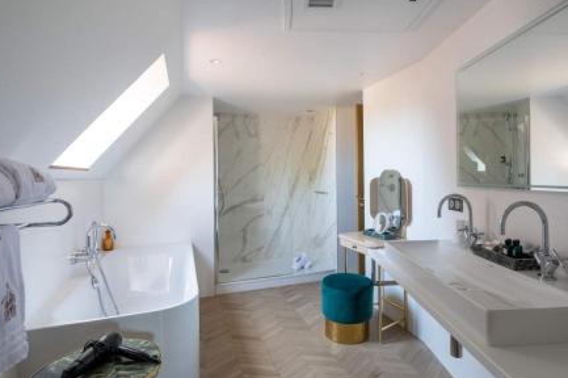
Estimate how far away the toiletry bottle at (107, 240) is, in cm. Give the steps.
Endpoints: (108, 228), (107, 251)
Real size ~ 23.1 cm
Size in the image = sqrt((108 - 107)**2 + (251 - 228)**2) = 23 px
Focal length ~ 360 px
Depth = focal length * real size / size in the image = 360 * 23.1 / 23 = 361.6 cm
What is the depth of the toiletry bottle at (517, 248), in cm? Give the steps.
Endpoints: (516, 239), (518, 258)
Real size ~ 8.8 cm
Size in the image = sqrt((518 - 516)**2 + (258 - 239)**2) = 19 px
Depth = focal length * real size / size in the image = 360 * 8.8 / 19 = 166.7 cm
